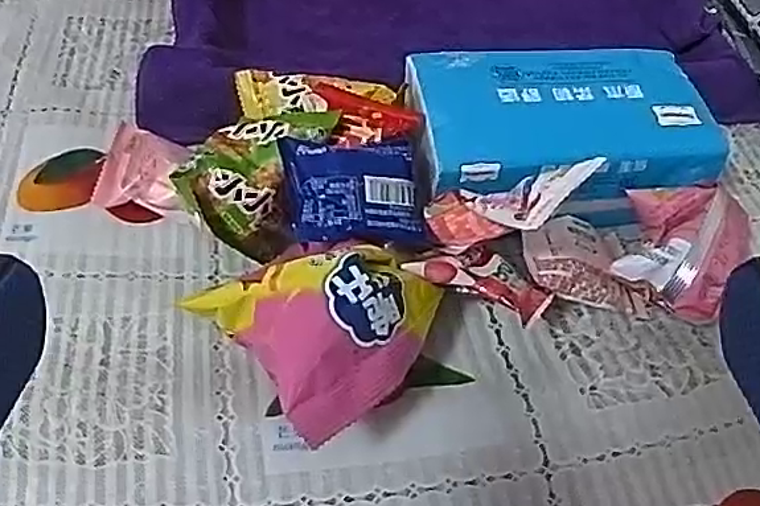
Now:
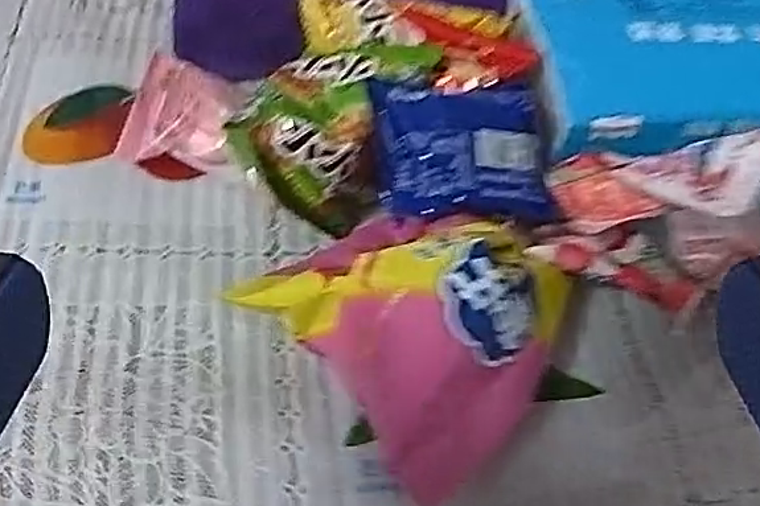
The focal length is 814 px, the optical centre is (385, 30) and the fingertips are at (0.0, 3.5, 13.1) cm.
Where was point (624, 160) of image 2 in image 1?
[476, 196]
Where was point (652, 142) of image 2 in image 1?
[508, 182]
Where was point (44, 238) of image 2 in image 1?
[36, 267]
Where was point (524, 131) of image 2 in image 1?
[403, 176]
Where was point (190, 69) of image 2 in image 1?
[149, 135]
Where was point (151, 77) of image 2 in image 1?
[118, 142]
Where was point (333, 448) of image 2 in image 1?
[257, 417]
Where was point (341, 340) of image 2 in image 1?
[257, 332]
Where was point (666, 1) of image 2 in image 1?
[532, 70]
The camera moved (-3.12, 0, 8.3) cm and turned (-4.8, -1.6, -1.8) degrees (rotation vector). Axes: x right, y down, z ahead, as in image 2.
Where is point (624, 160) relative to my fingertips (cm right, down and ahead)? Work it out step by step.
Match in image 1: (476, 196)
Lens distortion: small
Without the rotation = (476, 196) rotated by (4.8, 1.6, 1.8) degrees = (494, 130)
Parallax in x = 494 − 624 = -130 px
Pixels from centre = 494 − 385 = 109 px
Depth = (focal length × move right − pixels from centre × move ahead) / parallax = (814 × (-3.12) − 109 × 8.3) / (-130) = (-2539.68 − 904.7) / (-130) = -3444.38 / (-130) = 26.5 cm
Right of the camera ≈ 8.1 cm
Down from the camera ≈ 4.4 cm
From the fingertips = (right, down, depth) − fingertips = (8.1, 4.4, 26.5) − (0.0, 3.5, 13.1) = (8.1, 0.9, 13.4) cm
If I closed now, would that point be between the fingertips? no
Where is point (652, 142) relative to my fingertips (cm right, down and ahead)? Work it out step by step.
Match in image 1: (508, 182)
Lens distortion: small
Without the rotation = (508, 182) rotated by (4.8, 1.6, 1.8) degrees = (526, 117)
Parallax in x = 526 − 652 = -126 px
Pixels from centre = 526 − 385 = 141 px
Depth = (focal length × move right − pixels from centre × move ahead) / parallax = (814 × (-3.12) − 141 × 8.3) / (-126) = (-2539.68 − 1170.3) / (-126) = -3709.98 / (-126) = 29.4 cm
Right of the camera ≈ 10.1 cm
Down from the camera ≈ 4.2 cm
From the fingertips = (right, down, depth) − fingertips = (10.1, 4.2, 29.4) − (0.0, 3.5, 13.1) = (10.1, 0.7, 16.3) cm
If I closed now, would that point be between the fingertips? no
